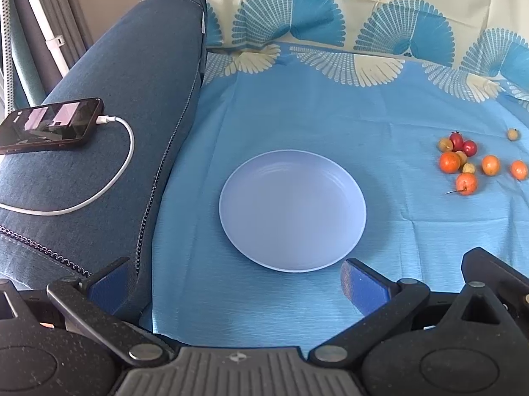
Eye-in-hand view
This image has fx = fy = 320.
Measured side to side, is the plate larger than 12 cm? yes
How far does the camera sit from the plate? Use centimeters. about 43.2 cm
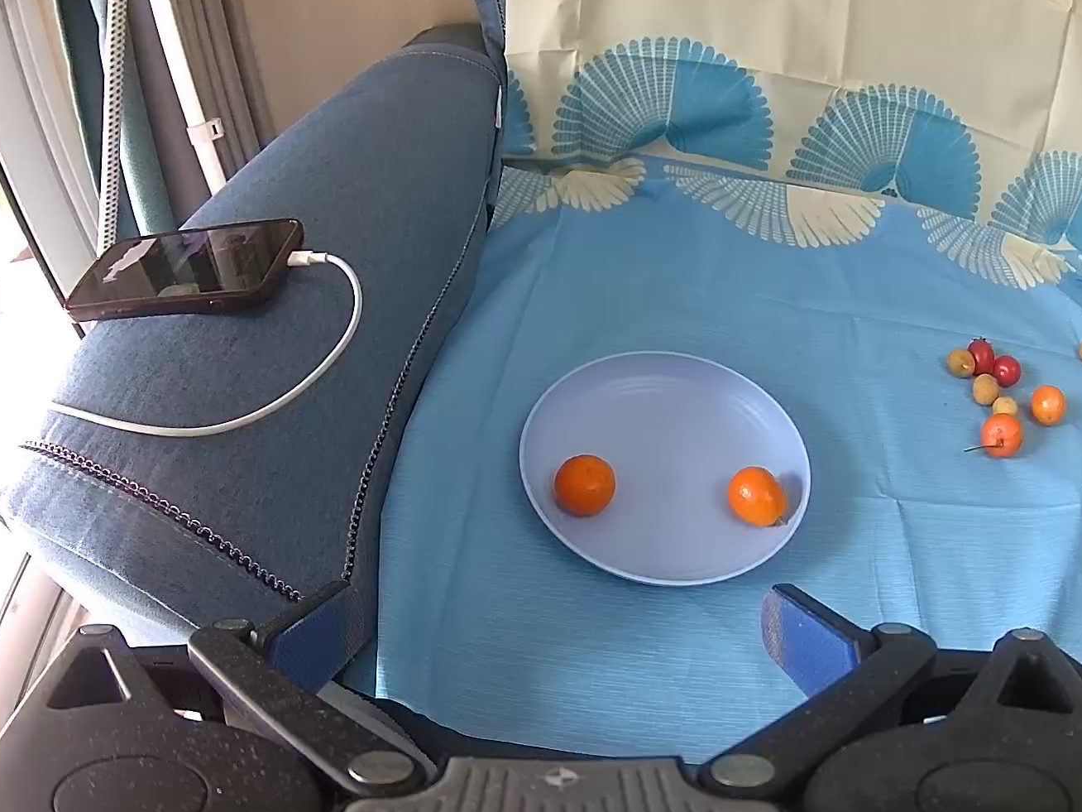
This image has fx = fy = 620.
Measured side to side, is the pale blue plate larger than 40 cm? no
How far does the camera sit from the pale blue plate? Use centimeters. about 45.4 cm
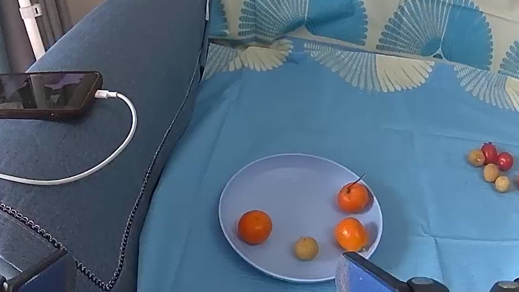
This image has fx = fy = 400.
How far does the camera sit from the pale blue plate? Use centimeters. about 52.6 cm
